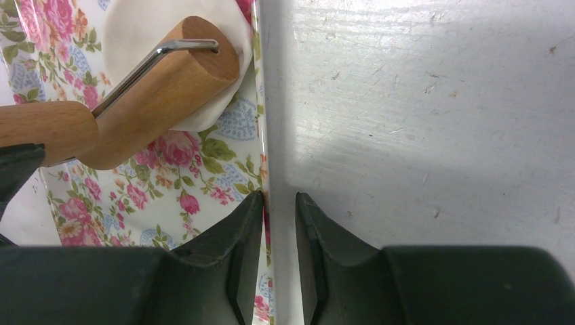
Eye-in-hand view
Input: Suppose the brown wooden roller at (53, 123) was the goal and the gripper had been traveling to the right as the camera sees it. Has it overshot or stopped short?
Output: overshot
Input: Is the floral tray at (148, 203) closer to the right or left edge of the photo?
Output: left
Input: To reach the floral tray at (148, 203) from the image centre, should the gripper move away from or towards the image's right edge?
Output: away from
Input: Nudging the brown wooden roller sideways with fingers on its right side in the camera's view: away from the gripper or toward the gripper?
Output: away from the gripper
